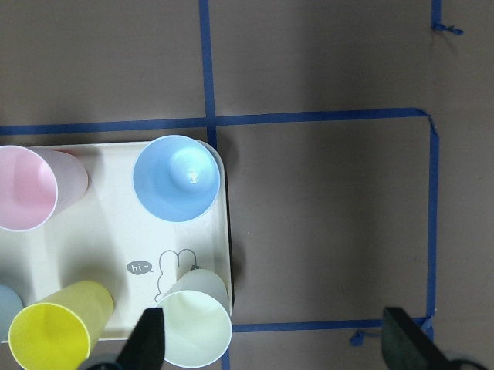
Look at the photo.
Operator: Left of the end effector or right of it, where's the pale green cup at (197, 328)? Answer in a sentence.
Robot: The side of the gripper that the pale green cup at (197, 328) is on is the left.
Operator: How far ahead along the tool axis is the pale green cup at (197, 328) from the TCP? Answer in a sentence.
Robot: In the gripper's forward direction, the gap from the tips to the pale green cup at (197, 328) measures 21 cm.
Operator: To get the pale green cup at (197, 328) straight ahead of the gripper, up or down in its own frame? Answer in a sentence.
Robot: To aim directly at the pale green cup at (197, 328), the end effector must shift, in its own frame, down.
